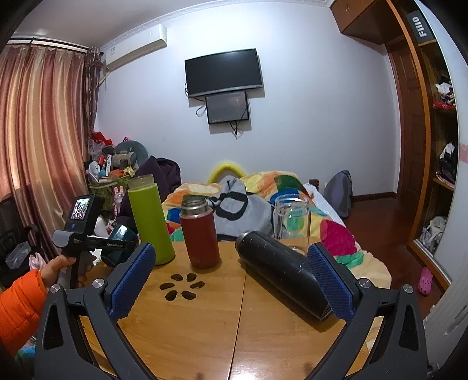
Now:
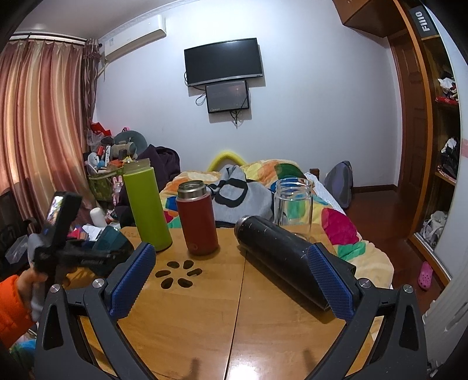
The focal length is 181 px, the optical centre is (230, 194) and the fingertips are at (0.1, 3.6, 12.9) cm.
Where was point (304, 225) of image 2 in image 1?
[302, 238]
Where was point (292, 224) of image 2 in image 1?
[291, 237]
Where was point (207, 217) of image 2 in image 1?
[209, 233]
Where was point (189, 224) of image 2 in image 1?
[192, 239]
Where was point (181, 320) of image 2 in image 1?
[186, 330]
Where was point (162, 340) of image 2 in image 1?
[169, 349]
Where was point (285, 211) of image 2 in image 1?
[285, 223]
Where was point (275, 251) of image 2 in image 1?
[274, 265]
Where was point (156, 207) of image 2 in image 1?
[159, 222]
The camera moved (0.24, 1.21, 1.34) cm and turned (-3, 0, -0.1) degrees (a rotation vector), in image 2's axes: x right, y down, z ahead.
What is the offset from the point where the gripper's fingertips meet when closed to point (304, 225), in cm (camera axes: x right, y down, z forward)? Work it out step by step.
Match in image 1: (302, 238)
Lens distortion: small
With the camera's turn undone = (302, 238) rotated by (3, 0, 0.1) degrees = (301, 228)
Shift in x = 301 - 304 = -3 px, too small to triangulate
Depth by eye ≈ 28.5 cm
Right of the camera ≈ 12.5 cm
Down from the camera ≈ 5.3 cm
From the fingertips = (right, down, depth) - fingertips = (12.5, 5.3, 28.5) - (0.1, 3.6, 12.9) = (12.4, 1.7, 15.6) cm
Is that point where the fingertips would close? no
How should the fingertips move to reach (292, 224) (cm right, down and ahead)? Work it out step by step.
Match in image 1: (291, 237)
Lens distortion: small
With the camera's turn undone = (291, 237) rotated by (3, 0, 0.1) degrees = (290, 227)
Shift in y = 227 - 224 = 3 px, too small to triangulate
Depth by eye ≈ 28.4 cm
Right of the camera ≈ 10.4 cm
Down from the camera ≈ 5.0 cm
From the fingertips = (right, down, depth) - fingertips = (10.4, 5.0, 28.4) - (0.1, 3.6, 12.9) = (10.3, 1.4, 15.5) cm
Is that point where the fingertips would close? no
